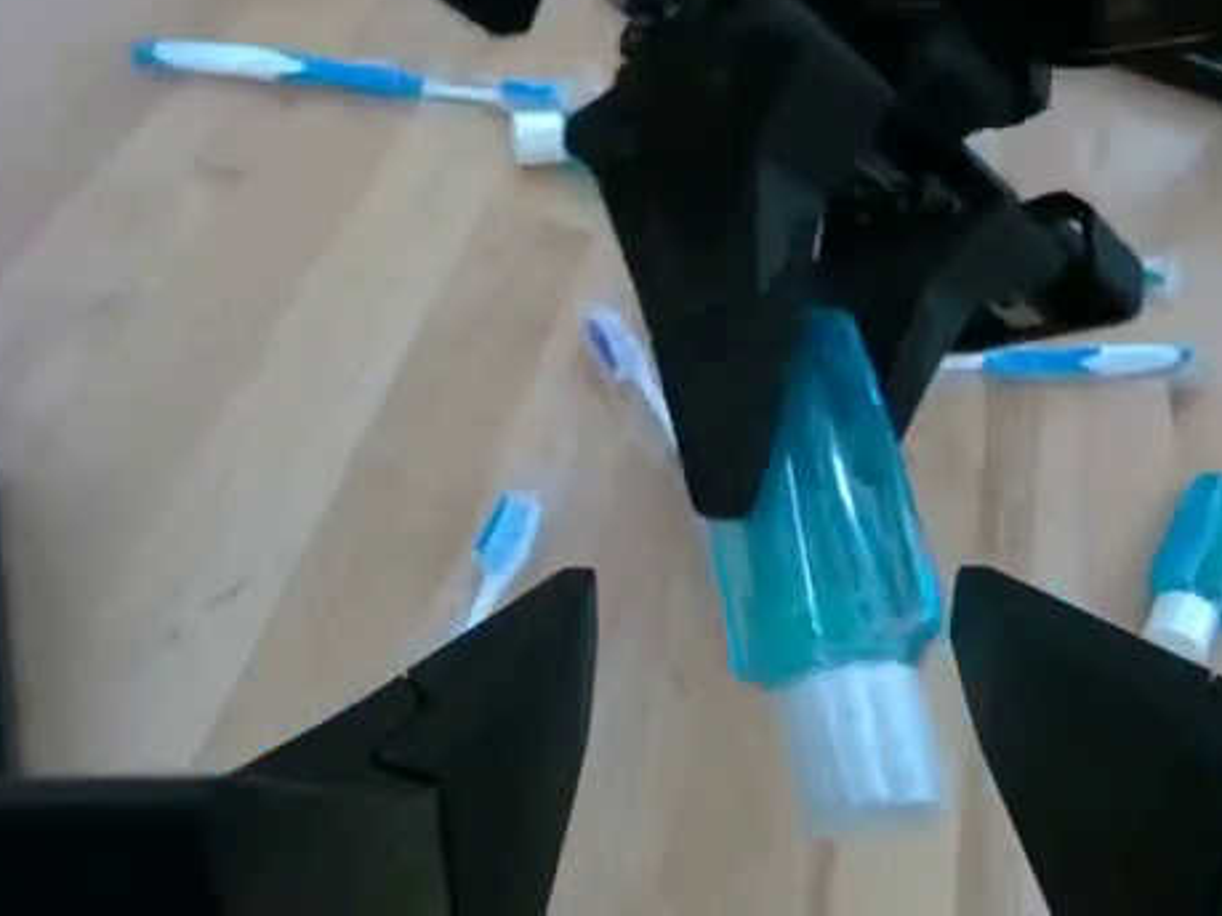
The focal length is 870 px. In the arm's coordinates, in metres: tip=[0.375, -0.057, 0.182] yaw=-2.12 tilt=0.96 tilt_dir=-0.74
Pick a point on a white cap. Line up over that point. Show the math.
White cap: pixel (861, 746)
Where the gripper would land: (571, 834)
Error right in the image ≈ 0.017 m
Error up in the image ≈ -0.014 m (measured in the arm's xy plane; from this camera angle, the point appears above the landing spot)
Image right, in the arm's axes = (cos(yaw), sin(yaw)) = (cos(-2.12), sin(-2.12)) = (-0.522, -0.853)
Image up, in the arm's axes = (-sin(yaw), cos(yaw)) = (0.853, -0.522)
Move = error right * image right + error up * image up = 0.017 * (-0.522, -0.853) + (-0.014) * (0.853, -0.522) = (-0.021, -0.007) m
New position = tip + move = (0.375, -0.057) + (-0.021, -0.007) = (0.354, -0.064) m
Length of the move = sqrt((-0.021)^2 + (-0.007)^2) = 0.022 m
Lined up before the move (within 0.02 m)? 0.022 >= 0.02, so no
